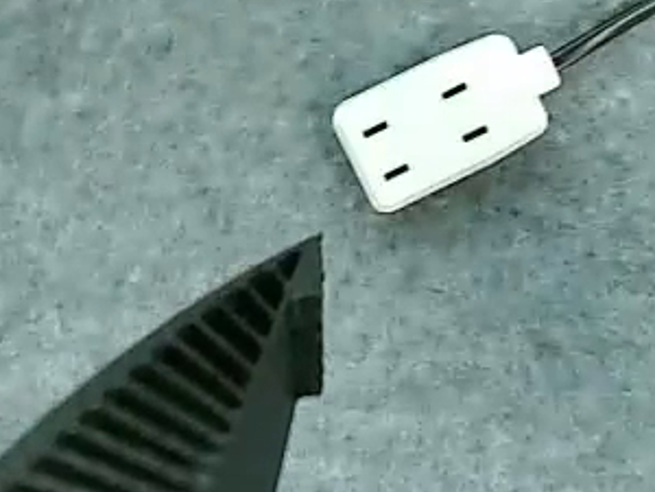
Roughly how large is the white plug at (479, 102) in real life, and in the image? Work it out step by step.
Real size: about 5.5 cm
Edges: (353, 164), (553, 67)
Size in the image = sqrt((553 - 353)^2 + (164 - 67)^2) = 222 px
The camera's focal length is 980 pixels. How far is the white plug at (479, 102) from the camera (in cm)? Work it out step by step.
Depth = focal length * real size / size in the image = 980 * 5.5 / 222 = 24.3 cm
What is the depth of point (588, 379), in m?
0.262
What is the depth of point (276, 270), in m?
0.125
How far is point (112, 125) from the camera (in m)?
0.272
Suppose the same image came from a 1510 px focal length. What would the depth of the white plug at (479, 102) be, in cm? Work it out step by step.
Depth = focal length * real size / size in the image = 1510 * 5.5 / 222 = 37.4 cm
